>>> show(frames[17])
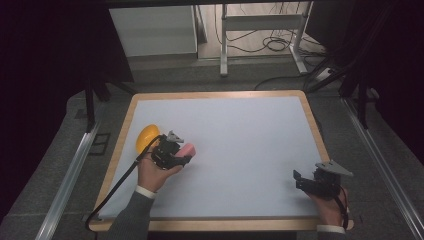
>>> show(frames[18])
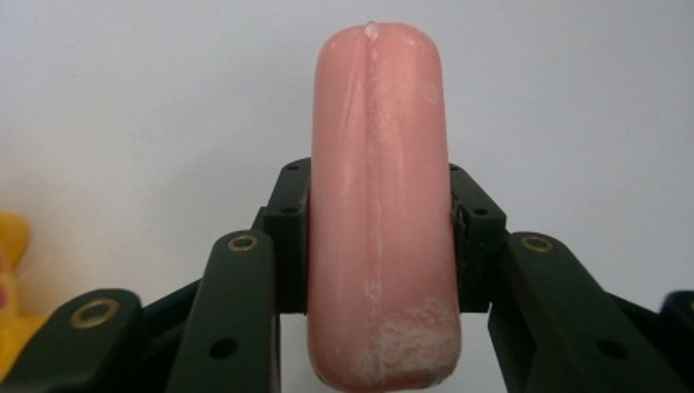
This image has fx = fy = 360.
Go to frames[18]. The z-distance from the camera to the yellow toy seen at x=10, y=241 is 16 centimetres.
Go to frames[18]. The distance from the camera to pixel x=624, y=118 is 20 centimetres.
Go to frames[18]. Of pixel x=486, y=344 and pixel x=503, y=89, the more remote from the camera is pixel x=503, y=89.
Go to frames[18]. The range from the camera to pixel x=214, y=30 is 21 centimetres.
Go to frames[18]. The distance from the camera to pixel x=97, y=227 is 17 centimetres.
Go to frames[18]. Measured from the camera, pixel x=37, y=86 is 20 centimetres away.
